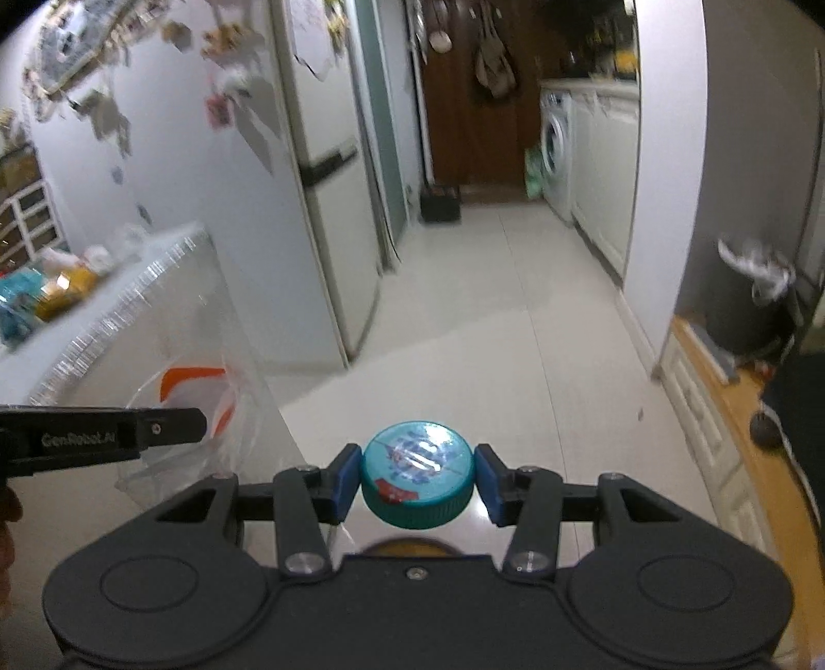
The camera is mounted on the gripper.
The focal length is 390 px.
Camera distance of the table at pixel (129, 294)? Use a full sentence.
The table at pixel (129, 294) is at a depth of 30.5cm.
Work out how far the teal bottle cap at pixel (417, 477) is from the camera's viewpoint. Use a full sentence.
The distance between the camera and the teal bottle cap at pixel (417, 477) comes out to 12.5cm.
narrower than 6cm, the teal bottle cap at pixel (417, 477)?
yep
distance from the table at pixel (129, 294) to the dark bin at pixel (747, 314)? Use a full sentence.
In the real scene, the table at pixel (129, 294) and the dark bin at pixel (747, 314) are separated by 120.4cm, point to point.
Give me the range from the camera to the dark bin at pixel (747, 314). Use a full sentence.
Seen from the camera, the dark bin at pixel (747, 314) lies at a depth of 71.5cm.
